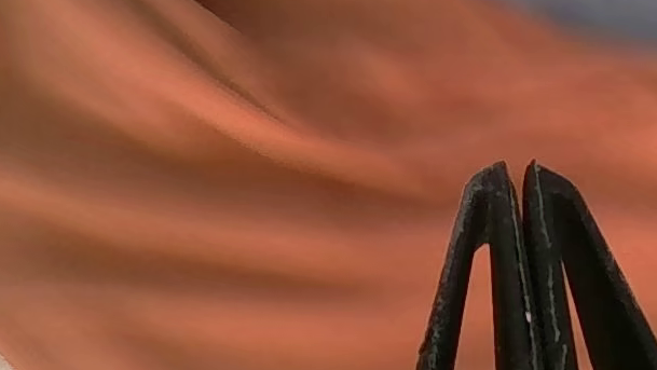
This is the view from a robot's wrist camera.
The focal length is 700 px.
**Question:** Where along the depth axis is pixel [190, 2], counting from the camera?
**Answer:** ~24.9 centimetres

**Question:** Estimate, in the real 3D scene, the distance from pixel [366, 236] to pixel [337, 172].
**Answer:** ~2.6 centimetres

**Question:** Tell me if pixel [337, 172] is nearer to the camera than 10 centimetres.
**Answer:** Nope

